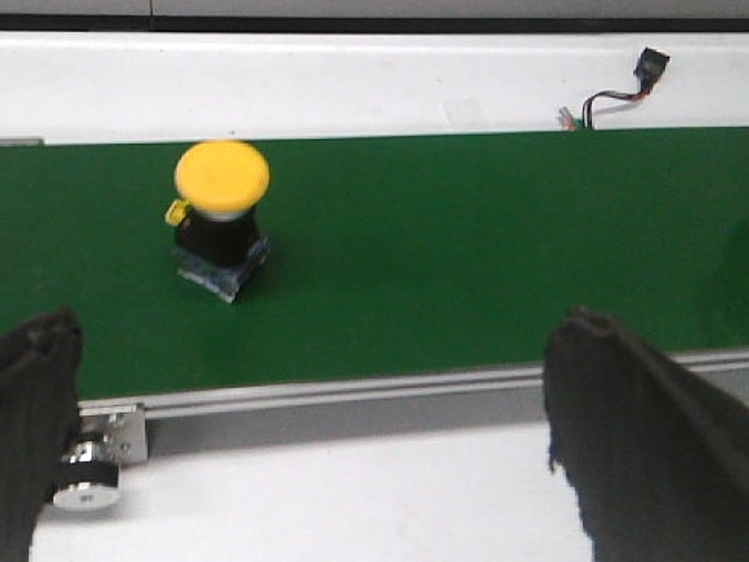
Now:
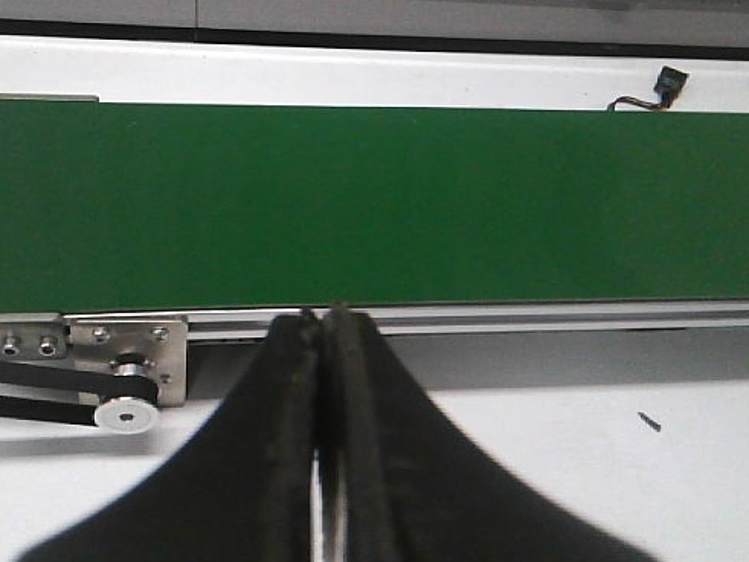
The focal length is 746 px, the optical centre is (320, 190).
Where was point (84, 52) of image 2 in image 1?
[31, 51]
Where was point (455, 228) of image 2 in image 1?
[419, 283]
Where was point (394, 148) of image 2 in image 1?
[358, 187]
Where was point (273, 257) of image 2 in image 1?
[230, 329]
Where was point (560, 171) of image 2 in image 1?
[530, 208]
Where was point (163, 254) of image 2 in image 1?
[114, 331]
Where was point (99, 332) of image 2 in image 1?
hidden
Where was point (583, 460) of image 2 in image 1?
[544, 509]
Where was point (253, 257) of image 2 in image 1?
[209, 330]
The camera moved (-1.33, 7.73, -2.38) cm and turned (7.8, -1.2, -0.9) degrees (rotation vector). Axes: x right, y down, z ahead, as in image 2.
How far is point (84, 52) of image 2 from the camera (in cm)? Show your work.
Match in image 1: (31, 51)
Lens distortion: small
Corrected for the turn = (31, 51) rotated by (-7.8, 1.2, 0.9) degrees = (55, 151)
Shift in y = 151 - 52 = 99 px
Pixels from centre = 151 - 190 = -39 px
Depth = (focal length · move down - pixels from centre · move ahead) / shift = (746 · 7.73 - (-39) · (-2.38)) / 99 = (5766.58 - 92.82) / 99 = 5673.76 / 99 = 57.3 cm
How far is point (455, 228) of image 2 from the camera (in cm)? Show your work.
Match in image 1: (419, 283)
Lens distortion: small
Corrected for the turn = (419, 283) rotated by (-7.8, 1.2, 0.9) degrees = (436, 391)
Shift in y = 391 - 228 = 163 px
Pixels from centre = 391 - 190 = 201 px
Depth = (focal length · move down - pixels from centre · move ahead) / shift = (746 · 7.73 - 201 · (-2.38)) / 163 = (5766.58 - (-478.38)) / 163 = 6244.96 / 163 = 38.3 cm
